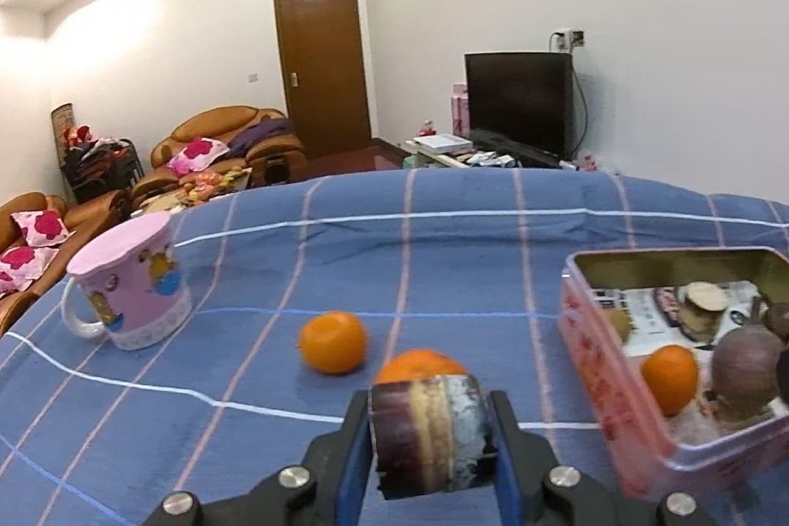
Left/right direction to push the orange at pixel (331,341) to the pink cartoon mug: left.
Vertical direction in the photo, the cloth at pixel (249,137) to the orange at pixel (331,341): down.
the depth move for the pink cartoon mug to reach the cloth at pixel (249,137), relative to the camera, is farther
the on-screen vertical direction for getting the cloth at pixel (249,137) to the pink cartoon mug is down
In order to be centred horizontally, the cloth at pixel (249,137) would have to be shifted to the right.
